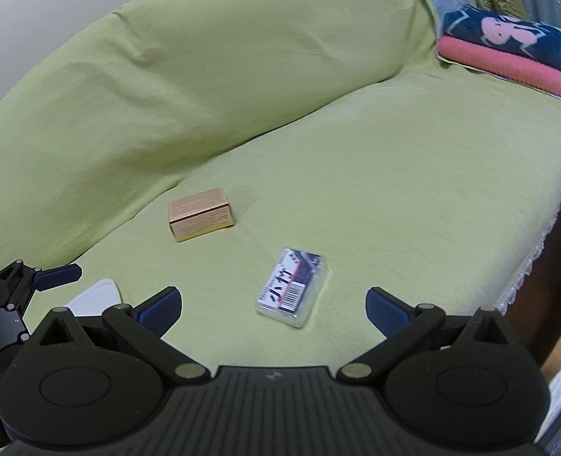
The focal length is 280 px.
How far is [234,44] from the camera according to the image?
21.37 inches

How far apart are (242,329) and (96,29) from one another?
0.70 m

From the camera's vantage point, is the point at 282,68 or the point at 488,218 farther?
the point at 282,68

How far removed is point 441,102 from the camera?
1.764ft

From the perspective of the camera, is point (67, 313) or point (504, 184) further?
point (504, 184)

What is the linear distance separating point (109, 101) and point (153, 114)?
111mm

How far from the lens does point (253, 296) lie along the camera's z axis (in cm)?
34.7

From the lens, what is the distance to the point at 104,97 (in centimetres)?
48.6

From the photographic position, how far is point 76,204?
1.713 feet

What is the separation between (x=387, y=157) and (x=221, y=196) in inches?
11.58

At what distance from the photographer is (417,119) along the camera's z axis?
1.676ft

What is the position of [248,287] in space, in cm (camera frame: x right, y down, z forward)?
(-4.1, 7.7, 36.0)

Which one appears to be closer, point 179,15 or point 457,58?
point 179,15

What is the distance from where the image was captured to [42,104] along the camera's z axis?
415 millimetres

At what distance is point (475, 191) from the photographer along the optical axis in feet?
1.09

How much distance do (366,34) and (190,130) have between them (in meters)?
0.57

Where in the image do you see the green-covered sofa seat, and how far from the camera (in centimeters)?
(412, 189), 37.8 centimeters

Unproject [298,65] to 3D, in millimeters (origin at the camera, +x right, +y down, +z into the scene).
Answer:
(46, -404, 621)
